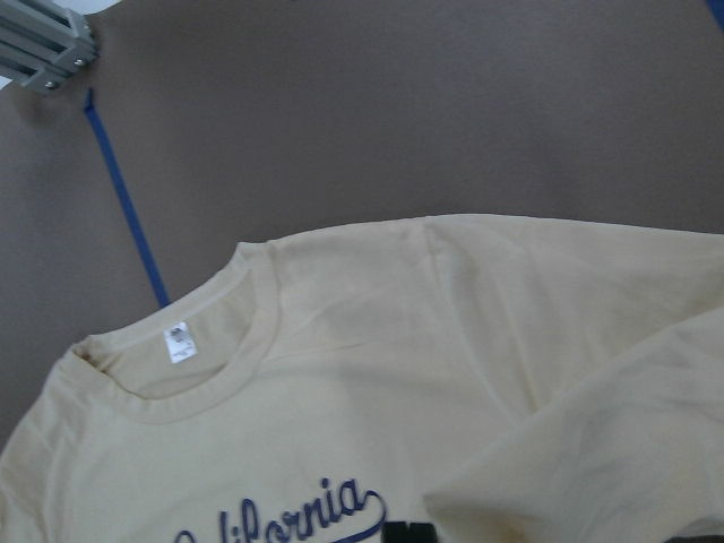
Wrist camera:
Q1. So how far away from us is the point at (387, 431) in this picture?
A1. Approximately 0.328 m

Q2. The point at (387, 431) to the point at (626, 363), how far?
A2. Approximately 0.146 m

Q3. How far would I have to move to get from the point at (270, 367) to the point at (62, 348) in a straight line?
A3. Approximately 0.190 m

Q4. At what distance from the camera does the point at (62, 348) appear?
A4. Approximately 0.422 m

